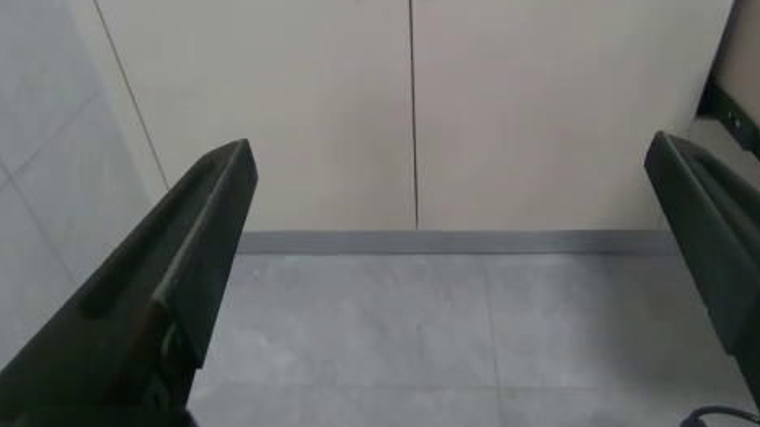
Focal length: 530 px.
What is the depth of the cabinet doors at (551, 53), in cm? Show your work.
Physical size ≈ 39.9 cm
Opposite edges: (415, 53), (713, 53)
Size in pixels = 713 - 415 = 298 px
Distance = focal length × physical size / size in pixels = 530 × 39.9 / 298 = 71.0 cm
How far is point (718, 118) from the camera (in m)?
0.72
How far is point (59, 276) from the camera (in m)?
0.66
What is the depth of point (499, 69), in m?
0.72
